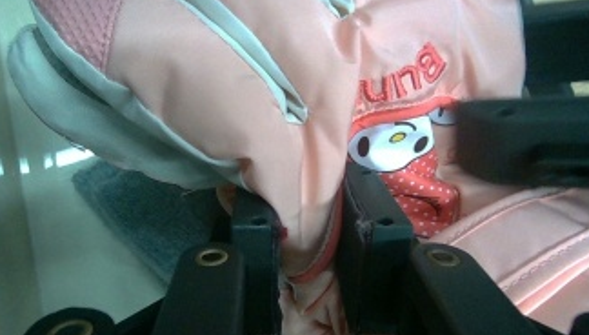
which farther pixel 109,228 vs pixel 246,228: pixel 109,228
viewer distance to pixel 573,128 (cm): 8
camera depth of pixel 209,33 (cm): 7
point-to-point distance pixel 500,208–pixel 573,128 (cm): 2
